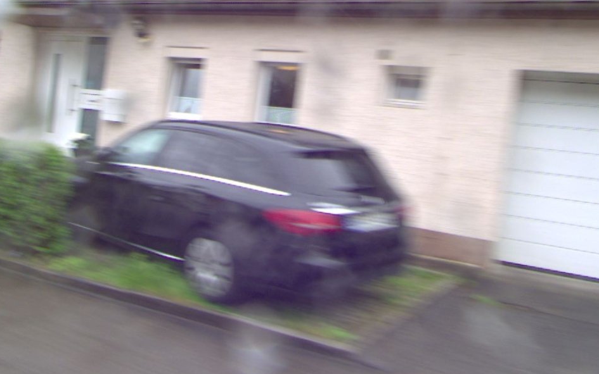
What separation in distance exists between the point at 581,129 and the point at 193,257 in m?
4.75

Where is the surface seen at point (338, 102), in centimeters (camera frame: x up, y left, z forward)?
(105, -49, 804)

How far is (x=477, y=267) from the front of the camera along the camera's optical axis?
7.25 m

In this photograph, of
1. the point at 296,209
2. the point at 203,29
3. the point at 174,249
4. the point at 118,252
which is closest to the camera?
the point at 296,209

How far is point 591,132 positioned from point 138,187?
505cm

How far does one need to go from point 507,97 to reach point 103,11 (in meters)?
6.05

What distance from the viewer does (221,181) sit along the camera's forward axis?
17.1 feet

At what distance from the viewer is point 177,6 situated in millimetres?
8668

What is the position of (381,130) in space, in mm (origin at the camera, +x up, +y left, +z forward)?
(682, -1011, 7787)

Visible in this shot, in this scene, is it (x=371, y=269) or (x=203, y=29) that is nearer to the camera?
(x=371, y=269)

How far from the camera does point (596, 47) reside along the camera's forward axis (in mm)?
6795

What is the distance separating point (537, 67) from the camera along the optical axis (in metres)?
7.02

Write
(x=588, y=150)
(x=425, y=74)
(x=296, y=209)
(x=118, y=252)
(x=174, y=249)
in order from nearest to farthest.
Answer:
(x=296, y=209) < (x=174, y=249) < (x=118, y=252) < (x=588, y=150) < (x=425, y=74)

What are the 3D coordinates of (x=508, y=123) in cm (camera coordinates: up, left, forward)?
(69, -234, 716)

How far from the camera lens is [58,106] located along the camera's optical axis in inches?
415

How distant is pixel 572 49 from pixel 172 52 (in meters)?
5.41

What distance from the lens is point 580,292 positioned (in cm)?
676

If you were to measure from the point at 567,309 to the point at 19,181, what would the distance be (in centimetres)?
531

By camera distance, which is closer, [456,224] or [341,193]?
[341,193]

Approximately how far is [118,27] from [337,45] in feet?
12.3

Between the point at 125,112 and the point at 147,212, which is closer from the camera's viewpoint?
the point at 147,212

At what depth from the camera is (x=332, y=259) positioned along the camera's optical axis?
473 cm

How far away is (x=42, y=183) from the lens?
585 cm
